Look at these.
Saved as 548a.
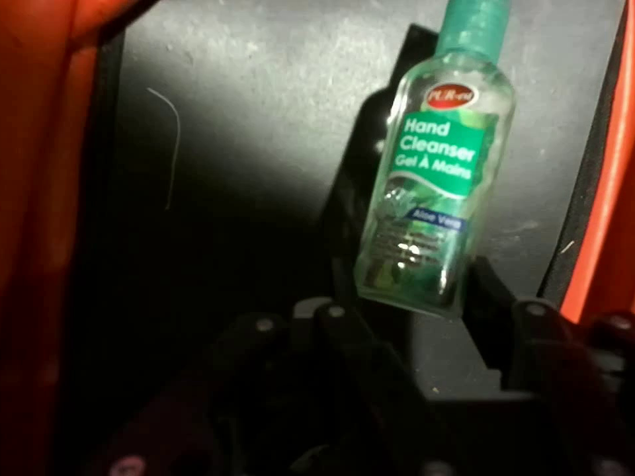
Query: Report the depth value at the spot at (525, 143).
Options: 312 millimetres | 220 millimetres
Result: 220 millimetres
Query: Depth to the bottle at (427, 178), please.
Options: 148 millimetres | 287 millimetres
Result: 148 millimetres
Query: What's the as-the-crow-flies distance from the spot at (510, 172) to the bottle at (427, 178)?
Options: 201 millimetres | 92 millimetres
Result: 92 millimetres
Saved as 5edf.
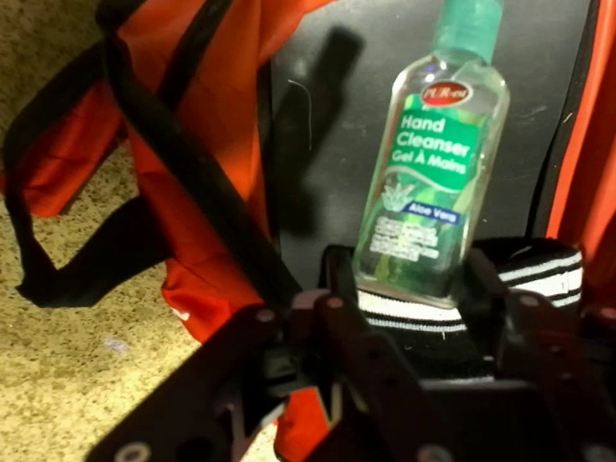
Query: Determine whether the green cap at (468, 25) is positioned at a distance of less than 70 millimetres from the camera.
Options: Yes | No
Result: No
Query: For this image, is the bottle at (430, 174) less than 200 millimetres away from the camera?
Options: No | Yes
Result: Yes
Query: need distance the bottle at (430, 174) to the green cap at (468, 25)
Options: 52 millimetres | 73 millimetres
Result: 52 millimetres
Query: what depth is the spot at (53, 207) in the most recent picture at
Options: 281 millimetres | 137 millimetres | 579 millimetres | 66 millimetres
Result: 281 millimetres
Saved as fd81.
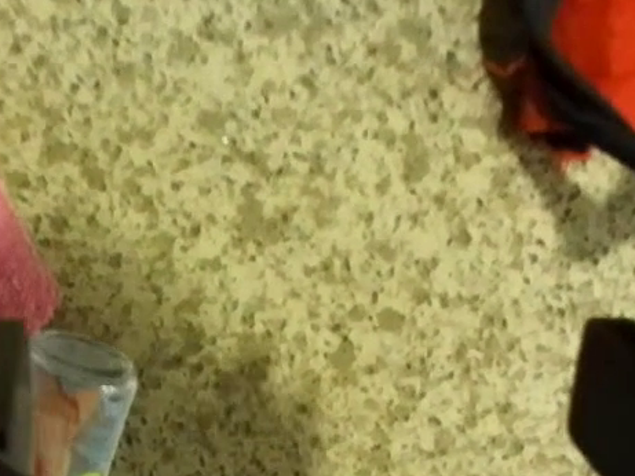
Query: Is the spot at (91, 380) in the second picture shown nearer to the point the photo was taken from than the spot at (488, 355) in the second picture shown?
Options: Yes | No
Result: No
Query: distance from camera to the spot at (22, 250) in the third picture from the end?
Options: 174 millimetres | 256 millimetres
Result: 174 millimetres
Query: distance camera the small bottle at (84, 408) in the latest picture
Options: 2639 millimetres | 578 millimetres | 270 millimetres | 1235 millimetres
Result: 270 millimetres
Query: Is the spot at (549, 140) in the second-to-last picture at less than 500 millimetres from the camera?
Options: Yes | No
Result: Yes
